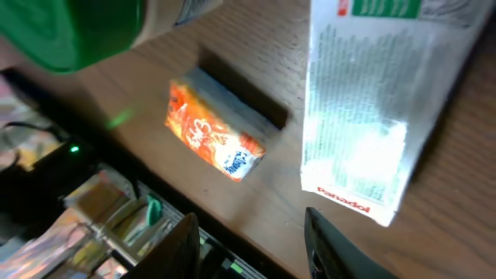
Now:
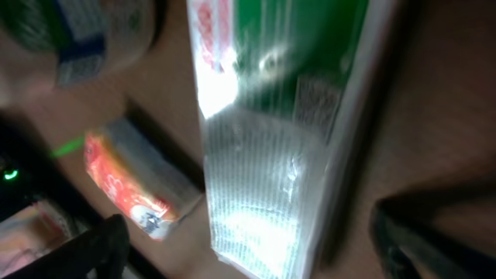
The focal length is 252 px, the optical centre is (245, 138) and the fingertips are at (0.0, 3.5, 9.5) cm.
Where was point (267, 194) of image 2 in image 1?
[375, 104]
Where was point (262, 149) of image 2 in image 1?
[377, 56]
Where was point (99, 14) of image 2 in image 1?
out of view
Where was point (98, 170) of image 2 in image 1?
[182, 119]
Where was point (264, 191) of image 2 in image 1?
[372, 101]
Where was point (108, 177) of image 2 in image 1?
[194, 122]
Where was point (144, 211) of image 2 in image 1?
[232, 150]
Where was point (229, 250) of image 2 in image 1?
[321, 172]
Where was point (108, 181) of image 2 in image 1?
[195, 126]
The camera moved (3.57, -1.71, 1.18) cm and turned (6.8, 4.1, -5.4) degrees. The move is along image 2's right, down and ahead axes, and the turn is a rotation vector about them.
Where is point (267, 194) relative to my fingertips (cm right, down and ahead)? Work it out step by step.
In image 1: (375, 104)
Lens distortion: small
Corrected for the turn = (375, 104) rotated by (-6.8, -4.1, 5.4) degrees = (353, 146)
Disparity in x = 353 - 267 = 86 px
Pixels from centre = 353 - 245 = 108 px
Depth = (focal length * move right - pixels from centre * move ahead) / disparity = (252 * 3.57 - 108 * 1.18) / 86 = (899.64 - 127.44) / 86 = 772.2 / 86 = 9.0 cm
Right of the camera = (x - centre x) * depth / focal length = (267 - 245) * 9.0 / 252 = 0.8 cm
Down from the camera = (y - centre y) * depth / focal length = (194 - 138) * 9.0 / 252 = 2.0 cm
From the fingertips = (right, down, depth) - fingertips = (0.8, 2.0, 9.0) - (0.0, 3.5, 9.5) = (0.8, -1.5, -0.5) cm
Would the fingertips close on that exact spot? maybe
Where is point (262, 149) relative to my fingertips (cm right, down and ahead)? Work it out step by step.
In image 1: (377, 56)
Lens distortion: small
Corrected for the turn = (377, 56) rotated by (-6.8, -4.1, 5.4) degrees = (357, 101)
Disparity in x = 357 - 262 = 95 px
Pixels from centre = 357 - 245 = 112 px
Depth = (focal length * move right - pixels from centre * move ahead) / disparity = (252 * 3.57 - 112 * 1.18) / 95 = (899.64 - 132.16) / 95 = 767.48 / 95 = 8.1 cm
Right of the camera = (x - centre x) * depth / focal length = (262 - 245) * 8.1 / 252 = 0.5 cm
Down from the camera = (y - centre y) * depth / focal length = (149 - 138) * 8.1 / 252 = 0.4 cm
From the fingertips = (right, down, depth) - fingertips = (0.5, 0.4, 8.1) - (0.0, 3.5, 9.5) = (0.5, -3.1, -1.4) cm
Would the fingertips close on that exact spot? no
